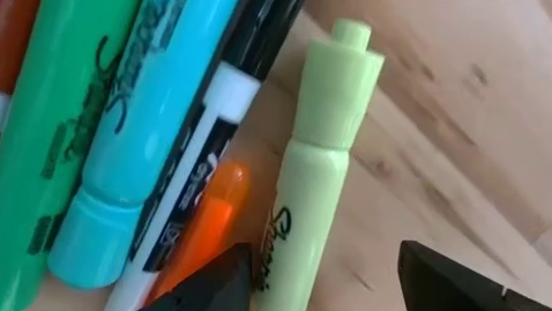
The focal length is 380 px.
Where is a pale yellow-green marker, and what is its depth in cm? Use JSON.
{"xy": [342, 68], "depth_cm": 8.6}
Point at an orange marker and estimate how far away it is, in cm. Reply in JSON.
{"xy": [226, 190], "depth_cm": 10.0}
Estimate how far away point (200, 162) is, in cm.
9.3
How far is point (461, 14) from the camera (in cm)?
9.8
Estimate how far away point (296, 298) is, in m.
0.107
